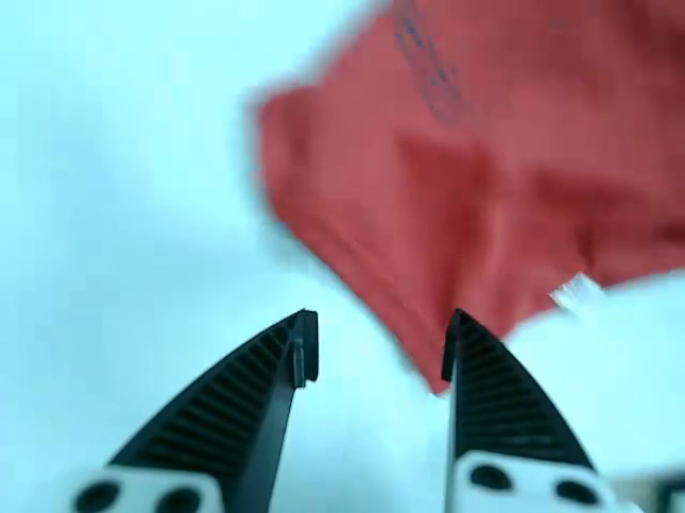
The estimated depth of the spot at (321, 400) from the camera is 9.5 inches.
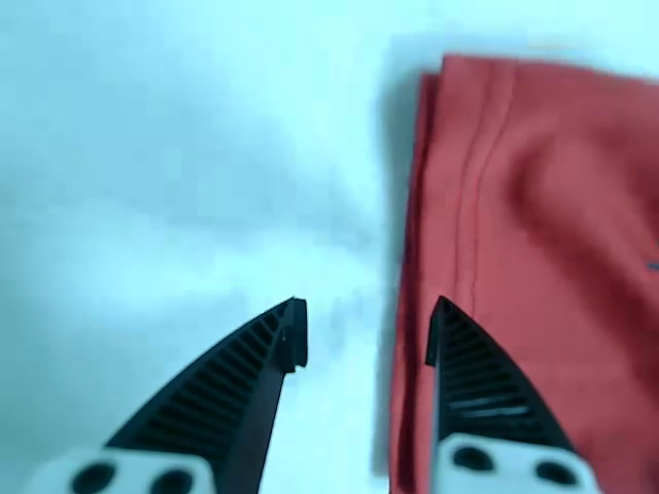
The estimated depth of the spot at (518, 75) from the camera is 4.6 inches.
